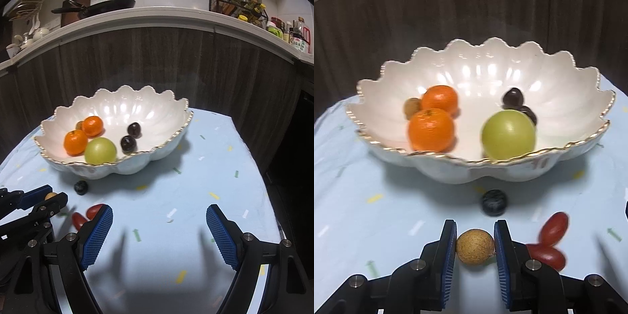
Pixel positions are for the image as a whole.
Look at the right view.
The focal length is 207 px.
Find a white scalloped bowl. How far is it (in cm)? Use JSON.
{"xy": [575, 147], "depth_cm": 13.0}
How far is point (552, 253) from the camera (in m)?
0.121
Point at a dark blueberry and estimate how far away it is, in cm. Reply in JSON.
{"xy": [494, 203], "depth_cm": 15.5}
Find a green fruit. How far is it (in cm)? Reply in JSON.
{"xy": [507, 135], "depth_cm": 15.6}
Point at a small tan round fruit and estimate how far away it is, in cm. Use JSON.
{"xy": [475, 245], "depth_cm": 10.9}
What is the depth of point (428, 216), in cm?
16.1
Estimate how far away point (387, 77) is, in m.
0.239
